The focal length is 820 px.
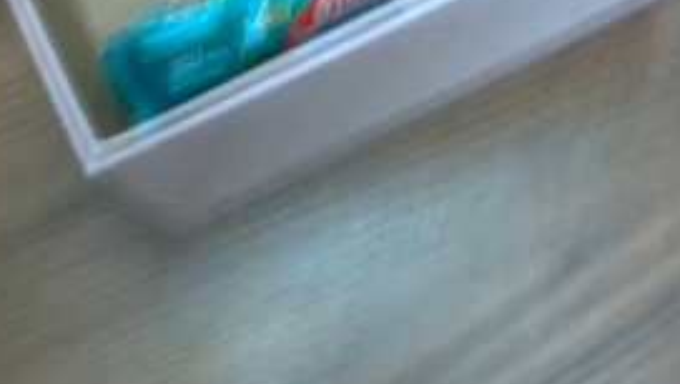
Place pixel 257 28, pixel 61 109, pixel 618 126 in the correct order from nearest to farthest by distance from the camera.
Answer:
pixel 61 109 → pixel 257 28 → pixel 618 126

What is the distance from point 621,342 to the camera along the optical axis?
27.6 cm

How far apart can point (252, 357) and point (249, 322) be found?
1.2cm

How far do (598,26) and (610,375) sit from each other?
11.7cm

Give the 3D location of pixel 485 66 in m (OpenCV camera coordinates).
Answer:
(0.045, -0.041, 0.270)

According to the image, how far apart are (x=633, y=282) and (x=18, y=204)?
21.1 cm

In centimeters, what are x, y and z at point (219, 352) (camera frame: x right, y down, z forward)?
(-4.1, 5.4, 27.5)

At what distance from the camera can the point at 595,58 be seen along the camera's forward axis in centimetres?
29.4

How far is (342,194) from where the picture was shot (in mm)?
285

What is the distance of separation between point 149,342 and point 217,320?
0.025m

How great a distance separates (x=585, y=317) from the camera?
27.7cm

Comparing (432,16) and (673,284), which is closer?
(432,16)

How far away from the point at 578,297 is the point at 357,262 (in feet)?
0.233

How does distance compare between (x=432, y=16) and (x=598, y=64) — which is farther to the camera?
(x=598, y=64)

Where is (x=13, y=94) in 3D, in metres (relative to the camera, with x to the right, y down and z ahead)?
(-0.124, -0.037, 0.293)

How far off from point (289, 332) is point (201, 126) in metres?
0.108

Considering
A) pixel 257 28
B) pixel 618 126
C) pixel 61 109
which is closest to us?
pixel 61 109

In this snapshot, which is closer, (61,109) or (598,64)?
(61,109)

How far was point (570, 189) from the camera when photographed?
28.5cm

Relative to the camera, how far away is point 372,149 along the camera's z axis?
0.288m

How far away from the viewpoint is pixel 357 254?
28.1 centimetres

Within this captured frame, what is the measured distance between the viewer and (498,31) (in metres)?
0.238

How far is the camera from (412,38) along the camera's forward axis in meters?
0.204
